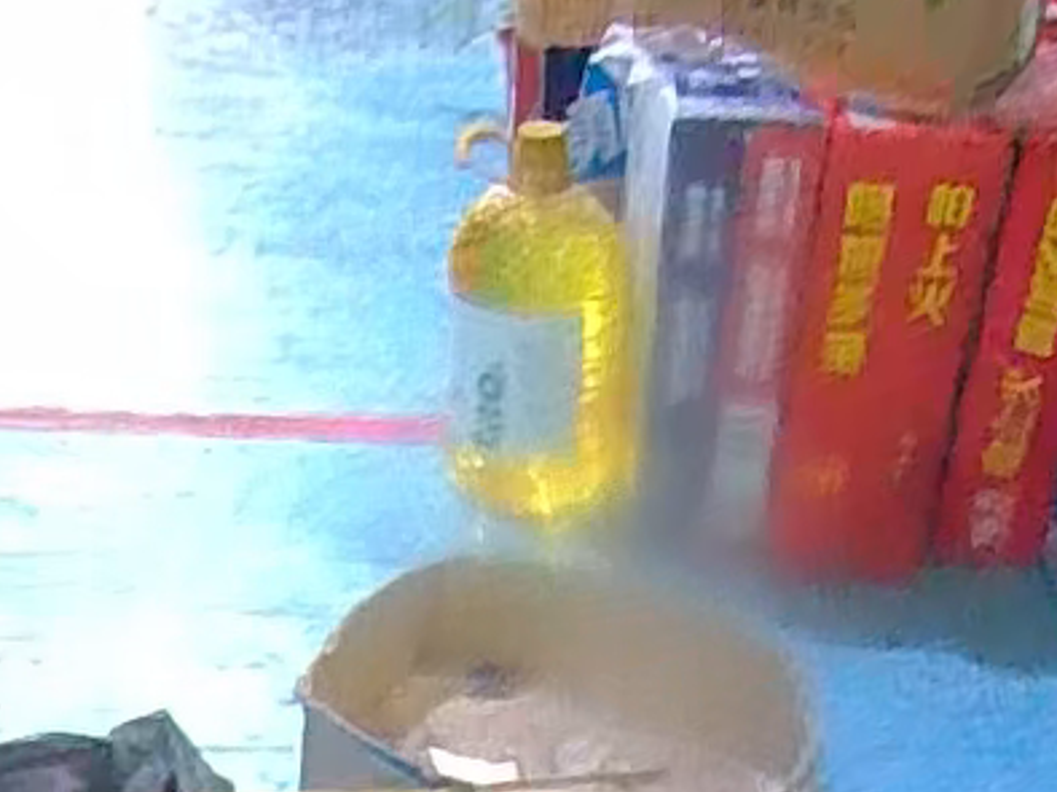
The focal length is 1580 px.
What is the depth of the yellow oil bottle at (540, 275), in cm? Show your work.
Edge pixels: (543, 119), (540, 528)
True span: about 36.3 cm
Span in the image = sqrt((543 - 540)^2 + (528 - 119)^2) = 409 px
Depth = focal length * true span / span in the image = 1580 * 36.3 / 409 = 140.2 cm
